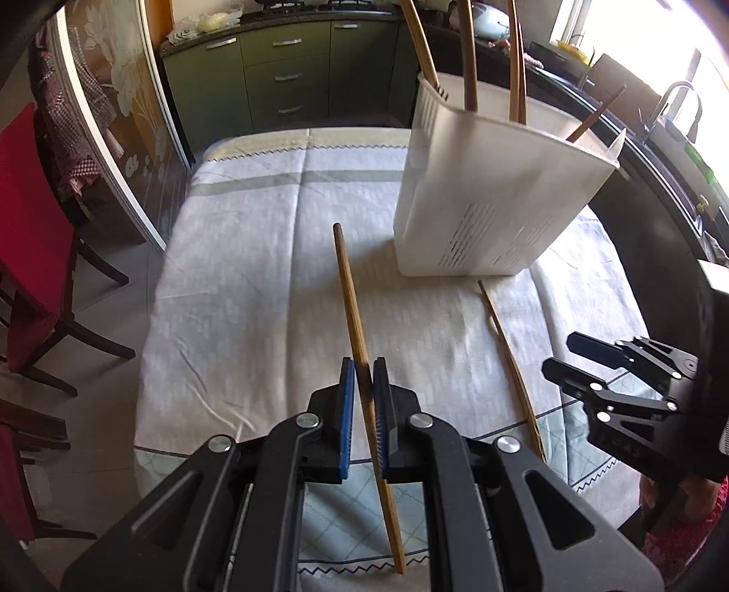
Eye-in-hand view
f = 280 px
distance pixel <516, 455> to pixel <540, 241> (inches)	7.7
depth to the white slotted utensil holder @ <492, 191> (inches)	5.7
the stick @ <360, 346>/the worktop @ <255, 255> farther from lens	worktop
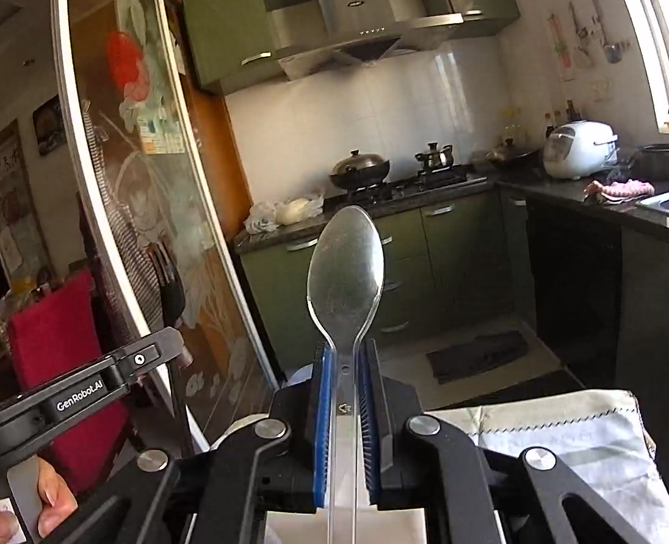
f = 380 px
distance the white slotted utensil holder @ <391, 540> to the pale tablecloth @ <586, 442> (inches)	10.9
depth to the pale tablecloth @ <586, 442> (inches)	13.2
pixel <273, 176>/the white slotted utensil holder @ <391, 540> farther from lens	pixel <273, 176>
